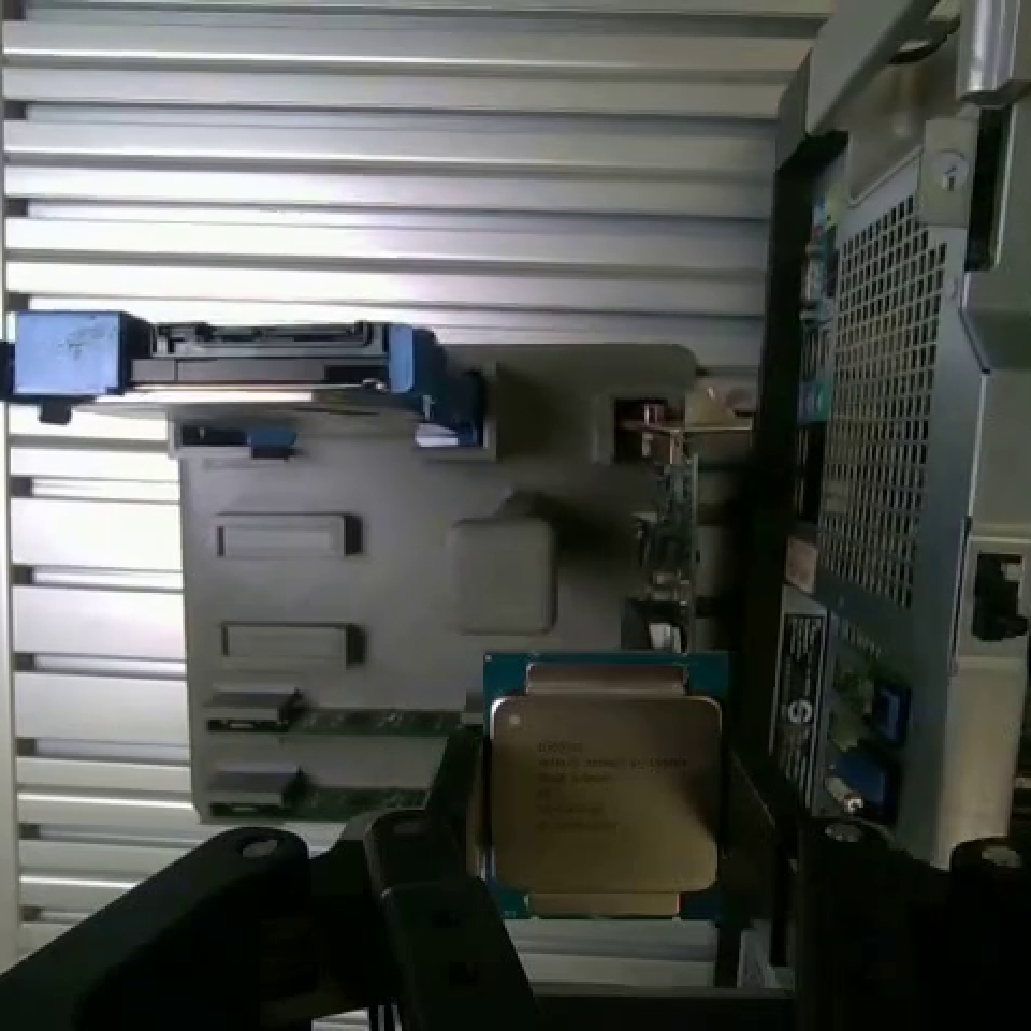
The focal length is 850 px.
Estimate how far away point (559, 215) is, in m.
0.349
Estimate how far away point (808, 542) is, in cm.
31.1
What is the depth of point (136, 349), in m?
0.205
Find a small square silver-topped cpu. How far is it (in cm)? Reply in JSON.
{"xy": [604, 785], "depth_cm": 13.8}
